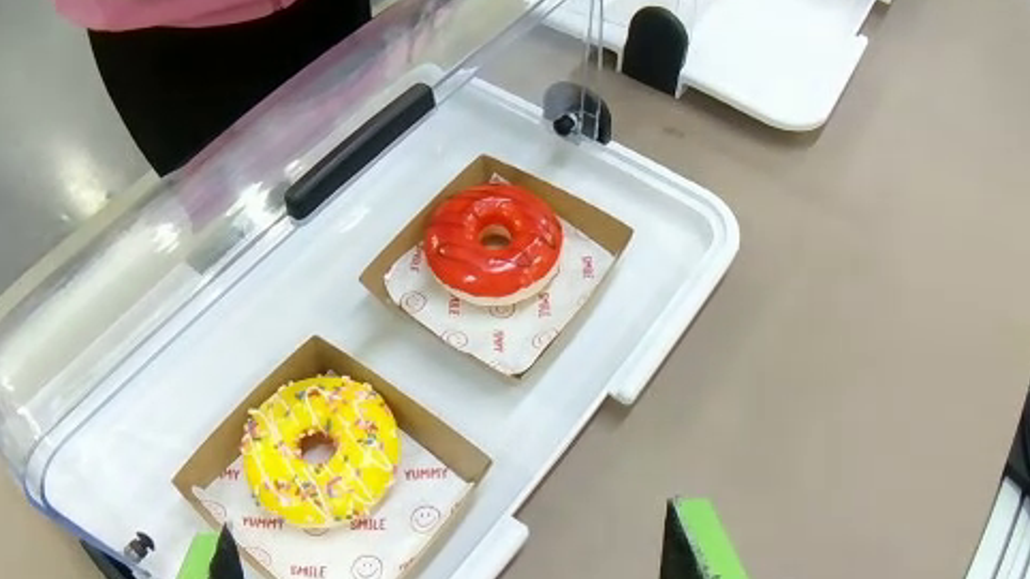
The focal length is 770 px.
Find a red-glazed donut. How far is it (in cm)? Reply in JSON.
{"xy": [490, 242], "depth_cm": 51.9}
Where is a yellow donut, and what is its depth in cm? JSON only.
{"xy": [338, 411], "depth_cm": 44.5}
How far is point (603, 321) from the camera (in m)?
0.505
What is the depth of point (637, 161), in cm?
55.6
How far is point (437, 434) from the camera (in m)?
0.453
